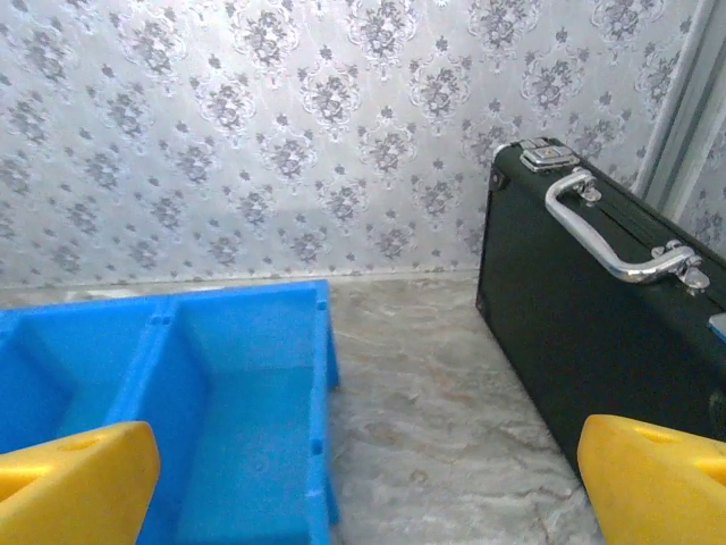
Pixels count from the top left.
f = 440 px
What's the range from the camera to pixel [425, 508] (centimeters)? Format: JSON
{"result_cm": 36.3}
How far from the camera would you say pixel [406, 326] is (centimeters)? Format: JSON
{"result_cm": 51.7}
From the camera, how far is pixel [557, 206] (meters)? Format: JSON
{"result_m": 0.302}
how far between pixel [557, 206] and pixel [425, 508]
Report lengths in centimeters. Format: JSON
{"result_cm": 26.0}
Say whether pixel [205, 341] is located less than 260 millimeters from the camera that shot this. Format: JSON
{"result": false}
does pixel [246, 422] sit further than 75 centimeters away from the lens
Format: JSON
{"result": false}
